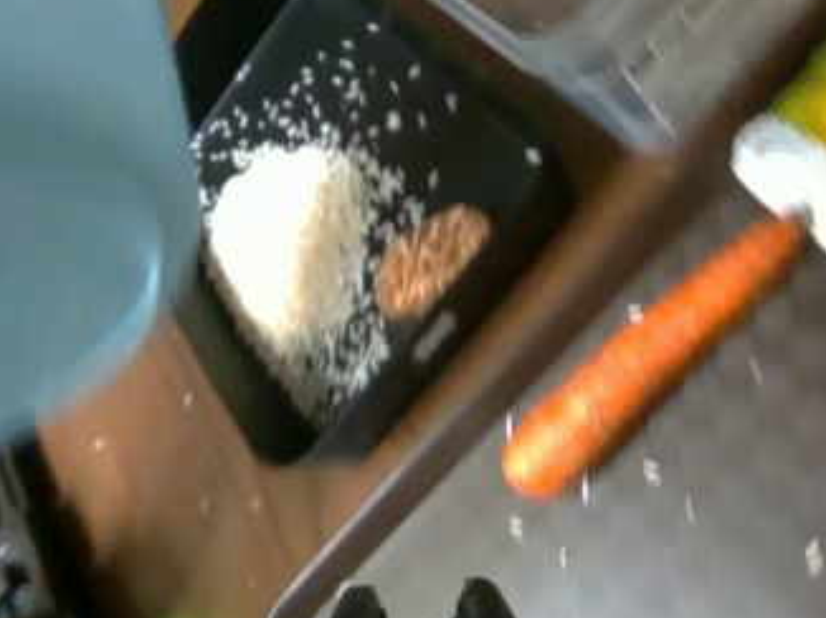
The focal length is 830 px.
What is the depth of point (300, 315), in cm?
41.7
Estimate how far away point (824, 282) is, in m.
0.276
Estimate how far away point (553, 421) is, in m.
0.294
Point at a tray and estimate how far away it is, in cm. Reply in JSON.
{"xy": [477, 143], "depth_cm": 37.6}
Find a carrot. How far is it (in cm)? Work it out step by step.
Location: (584, 419)
Edge pixels: (511, 486), (803, 223)
Size in pixels = sqrt((803 - 511)^2 + (486 - 223)^2) = 393 px
Real size: about 13.5 cm
Depth = focal length * real size / size in pixels = 830 * 13.5 / 393 = 28.5 cm
